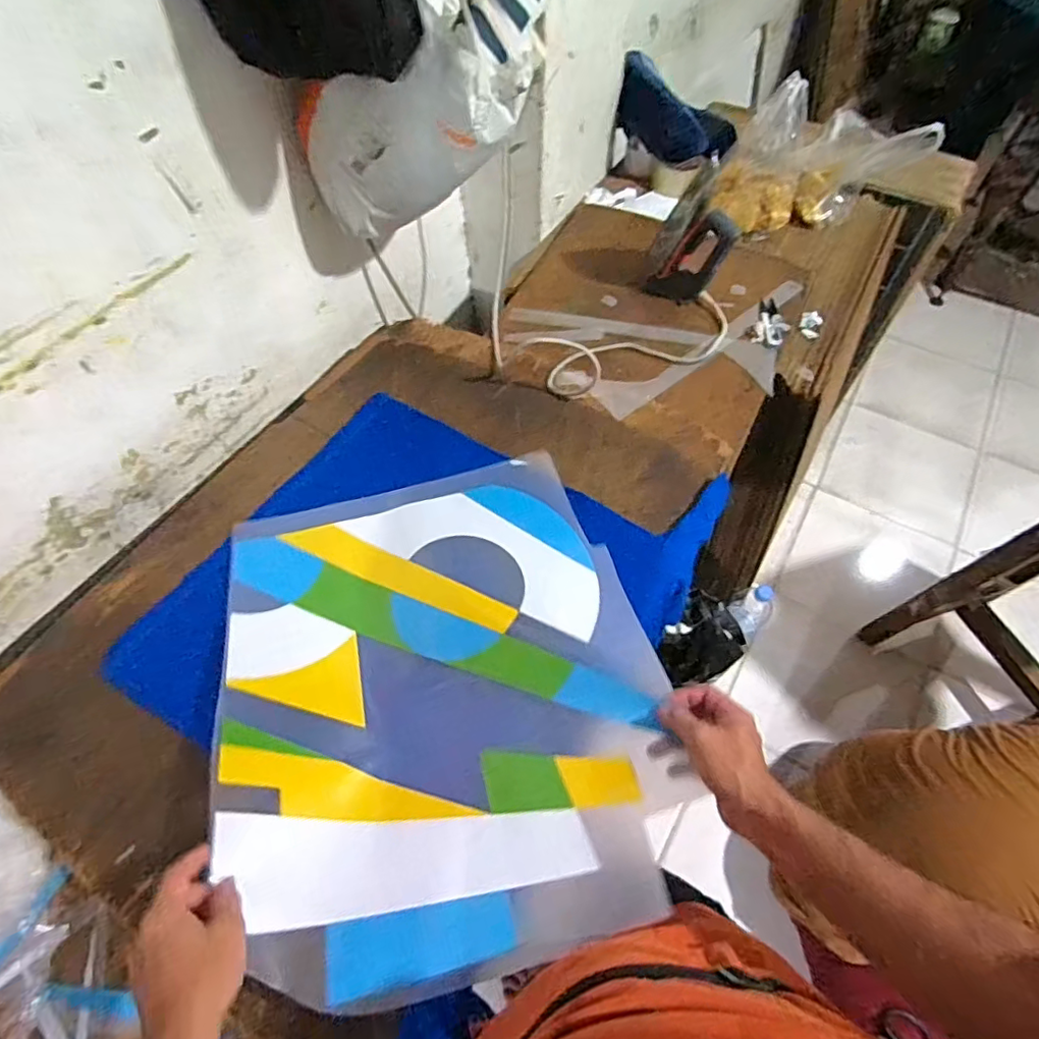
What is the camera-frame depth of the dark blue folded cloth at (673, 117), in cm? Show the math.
Edge pixels: (624, 57), (734, 144)
Actual size across the line of sight ≈ 27.2 cm
Size in pixels = sqrt((734 - 624)^2 + (144 - 57)^2) = 140 px
Focal length ≈ 590 px
Depth = focal length * actual size / size in pixels = 590 * 27.2 / 140 = 114.6 cm
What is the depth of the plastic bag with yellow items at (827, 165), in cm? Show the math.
Edge pixels: (730, 151), (937, 151)
Actual size across the line of sight ≈ 37.8 cm
Size in pixels = 937 - 730 = 207 px
Depth = focal length * actual size / size in pixels = 590 * 37.8 / 207 = 107.7 cm
